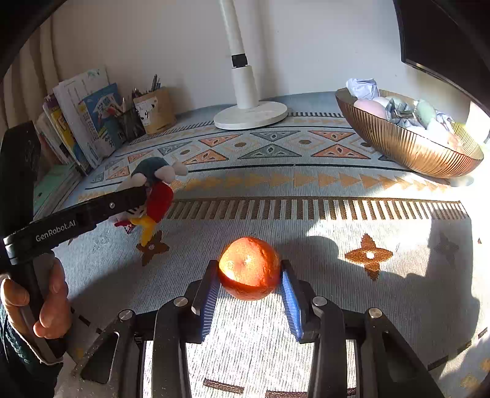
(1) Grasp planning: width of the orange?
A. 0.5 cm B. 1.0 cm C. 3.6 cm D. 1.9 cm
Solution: C
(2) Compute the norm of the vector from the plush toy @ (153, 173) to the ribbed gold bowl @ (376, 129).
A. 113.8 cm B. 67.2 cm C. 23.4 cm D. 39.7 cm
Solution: C
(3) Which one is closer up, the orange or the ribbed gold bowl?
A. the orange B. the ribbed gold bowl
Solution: A
